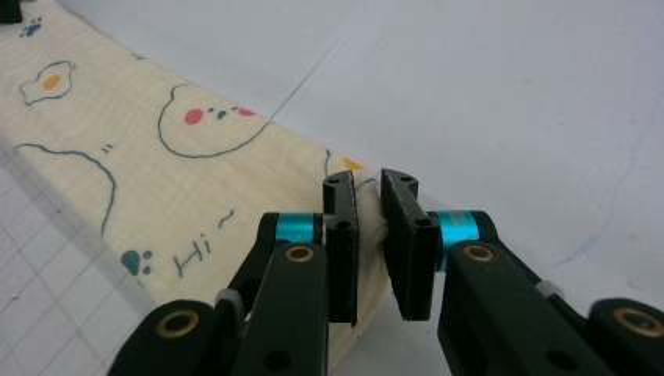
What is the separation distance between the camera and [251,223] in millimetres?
102

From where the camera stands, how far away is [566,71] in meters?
0.139

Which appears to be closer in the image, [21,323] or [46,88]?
[21,323]

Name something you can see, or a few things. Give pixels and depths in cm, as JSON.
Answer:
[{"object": "cloth", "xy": [118, 157], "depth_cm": 13.6}]

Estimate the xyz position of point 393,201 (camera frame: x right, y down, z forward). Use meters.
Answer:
(0.016, 0.004, 0.088)

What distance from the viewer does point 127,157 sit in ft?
0.440

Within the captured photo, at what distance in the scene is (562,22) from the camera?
14.9 centimetres

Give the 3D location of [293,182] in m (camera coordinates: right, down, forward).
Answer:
(-0.011, -0.001, 0.102)

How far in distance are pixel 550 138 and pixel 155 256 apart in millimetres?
144

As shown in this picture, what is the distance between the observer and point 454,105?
0.143 metres

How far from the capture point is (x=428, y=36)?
16.2 cm

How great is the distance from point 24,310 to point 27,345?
15mm

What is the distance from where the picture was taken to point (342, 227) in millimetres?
74

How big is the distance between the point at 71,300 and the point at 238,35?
0.501 feet

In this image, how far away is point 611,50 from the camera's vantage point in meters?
0.138

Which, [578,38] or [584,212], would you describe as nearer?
[584,212]

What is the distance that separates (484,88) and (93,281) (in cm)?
18.5

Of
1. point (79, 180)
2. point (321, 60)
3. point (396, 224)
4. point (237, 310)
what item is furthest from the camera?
point (321, 60)
